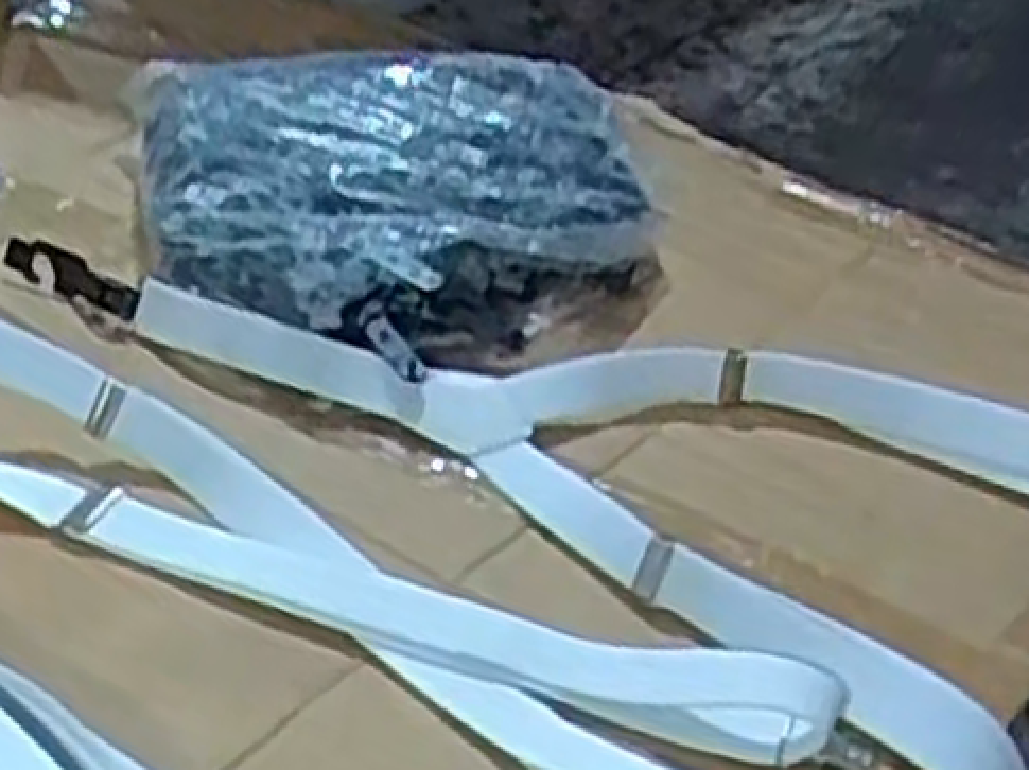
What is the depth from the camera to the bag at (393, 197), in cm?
77.7
